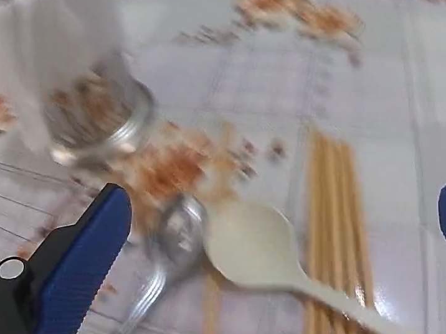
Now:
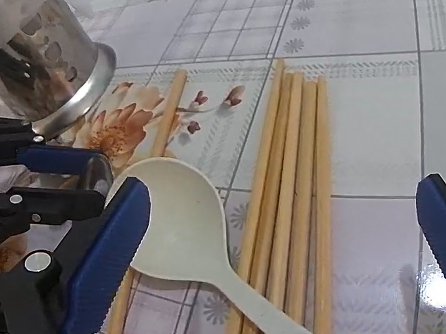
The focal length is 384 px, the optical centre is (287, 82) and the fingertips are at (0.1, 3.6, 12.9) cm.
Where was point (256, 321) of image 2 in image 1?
[340, 310]
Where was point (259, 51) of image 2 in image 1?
[291, 112]
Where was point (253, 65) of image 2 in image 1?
[288, 123]
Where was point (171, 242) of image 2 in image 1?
[251, 261]
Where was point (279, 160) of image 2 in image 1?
[326, 201]
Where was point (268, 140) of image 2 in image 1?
[314, 186]
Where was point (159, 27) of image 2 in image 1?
[193, 74]
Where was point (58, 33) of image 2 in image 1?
[115, 72]
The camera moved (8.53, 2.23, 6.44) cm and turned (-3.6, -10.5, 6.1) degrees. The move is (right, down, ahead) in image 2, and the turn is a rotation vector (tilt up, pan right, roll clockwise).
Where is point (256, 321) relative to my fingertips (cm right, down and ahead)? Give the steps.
Match in image 1: (340, 310)
Lens distortion: too large to triangulate
Depth by eye: about 11.8 cm
Right of the camera: about -1.1 cm
Down from the camera: about 8.6 cm
From the fingertips = (right, down, depth) - fingertips = (-1.1, 8.6, 11.8) - (0.1, 3.6, 12.9) = (-1.2, 5.0, -1.1) cm
Between the fingers? no
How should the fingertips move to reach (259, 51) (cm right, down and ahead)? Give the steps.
Match in image 1: (291, 112)
Lens distortion: small
Corrected for the turn = (291, 112) rotated by (3.6, 10.5, -6.1) degrees = (364, 84)
Disparity in x = 364 - 259 = 105 px
Pixels from centre = 364 - 287 = 77 px
Depth = (focal length * move right - pixels from centre * move ahead) / disparity = (384 * 8.53 - 77 * 6.44) / 105 = (3275.52 - 495.88) / 105 = 2779.64 / 105 = 26.5 cm
Right of the camera = (x - centre x) * depth / focal length = (259 - 287) * 26.5 / 384 = -1.9 cm
Down from the camera = (y - centre y) * depth / focal length = (51 - 82) * 26.5 / 384 = -2.1 cm
From the fingertips = (right, down, depth) - fingertips = (-1.9, -2.1, 26.5) - (0.1, 3.6, 12.9) = (-2.0, -5.7, 13.6) cm
Between the fingers? no
